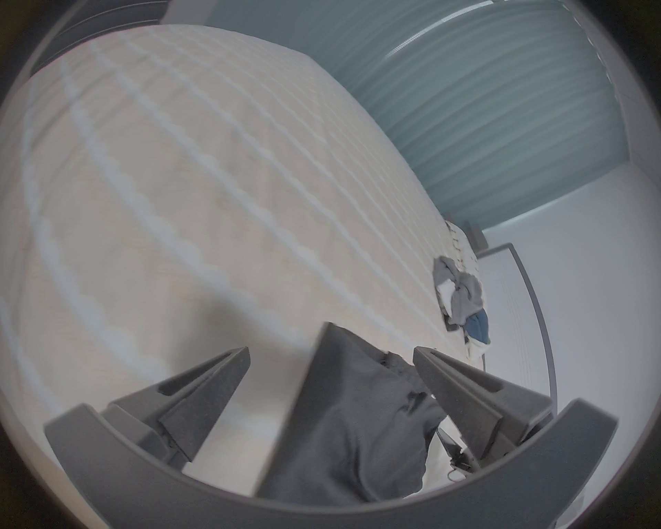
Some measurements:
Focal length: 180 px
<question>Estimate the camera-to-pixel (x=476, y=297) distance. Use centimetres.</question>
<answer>45.4</answer>
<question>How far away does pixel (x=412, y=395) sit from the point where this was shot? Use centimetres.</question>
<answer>20.5</answer>
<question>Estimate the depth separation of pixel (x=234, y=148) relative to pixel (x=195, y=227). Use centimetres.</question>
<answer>4.7</answer>
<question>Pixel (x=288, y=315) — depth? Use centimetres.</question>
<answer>15.4</answer>
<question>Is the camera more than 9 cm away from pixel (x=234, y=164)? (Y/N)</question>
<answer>Y.</answer>
